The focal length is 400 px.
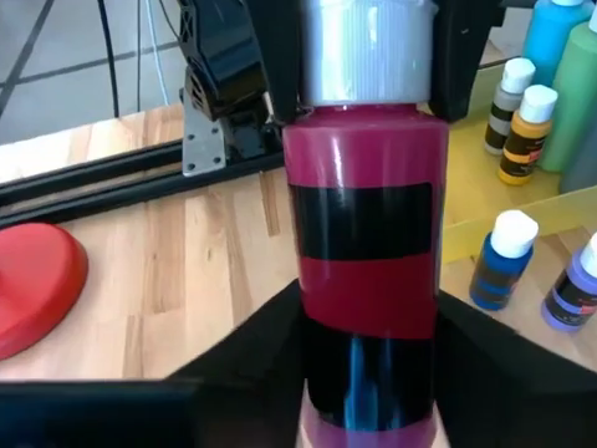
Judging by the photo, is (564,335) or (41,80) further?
(41,80)

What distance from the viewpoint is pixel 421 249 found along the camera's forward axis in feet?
0.25

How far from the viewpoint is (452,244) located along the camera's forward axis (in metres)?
0.34

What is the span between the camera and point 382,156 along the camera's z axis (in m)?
0.07

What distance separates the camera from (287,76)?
7.1 centimetres

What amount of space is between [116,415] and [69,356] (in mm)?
401

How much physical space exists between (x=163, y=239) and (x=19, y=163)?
27.3 cm

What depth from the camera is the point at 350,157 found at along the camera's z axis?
0.07 m

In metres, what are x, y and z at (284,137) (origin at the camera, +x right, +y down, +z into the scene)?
(-0.003, -0.017, 0.078)

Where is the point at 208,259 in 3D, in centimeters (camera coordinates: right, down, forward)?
(-9.0, 3.6, 41.4)

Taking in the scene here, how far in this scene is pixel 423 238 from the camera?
7.5 centimetres

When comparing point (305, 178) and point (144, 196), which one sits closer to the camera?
point (305, 178)

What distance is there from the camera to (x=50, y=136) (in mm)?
591

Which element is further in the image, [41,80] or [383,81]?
[41,80]

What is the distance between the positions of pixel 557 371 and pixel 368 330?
3.2 cm

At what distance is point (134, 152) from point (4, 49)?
3061 mm

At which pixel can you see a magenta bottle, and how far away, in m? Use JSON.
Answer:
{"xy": [363, 243], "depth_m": 0.073}

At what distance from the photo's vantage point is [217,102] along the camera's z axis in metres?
0.38
